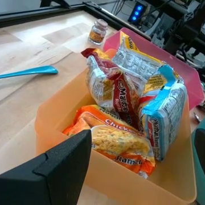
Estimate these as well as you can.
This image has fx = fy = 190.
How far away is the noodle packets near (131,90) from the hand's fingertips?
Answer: Around 14.9 cm
